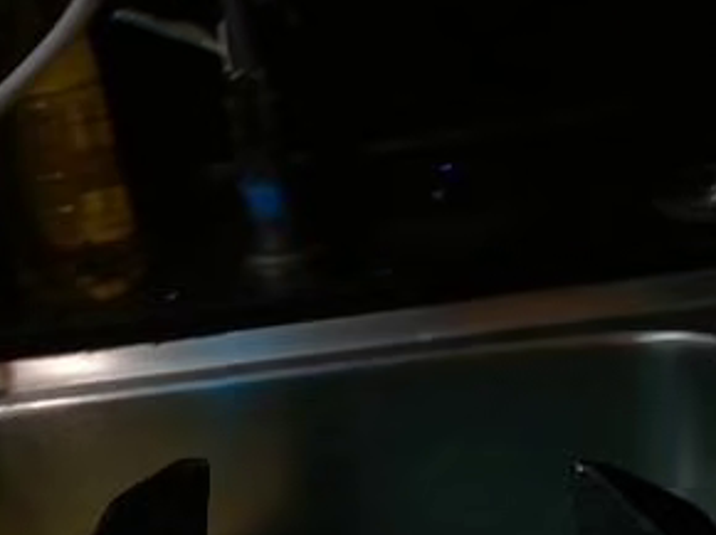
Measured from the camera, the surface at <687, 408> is nineteen inches away.
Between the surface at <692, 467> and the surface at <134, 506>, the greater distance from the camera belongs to the surface at <692, 467>.
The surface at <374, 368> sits twenty inches from the camera.
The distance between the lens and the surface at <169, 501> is four inches.
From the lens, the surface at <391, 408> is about twenty inches away.
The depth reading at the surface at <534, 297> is twenty inches.
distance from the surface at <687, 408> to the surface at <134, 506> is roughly seventeen inches
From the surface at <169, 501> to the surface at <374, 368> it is sixteen inches.
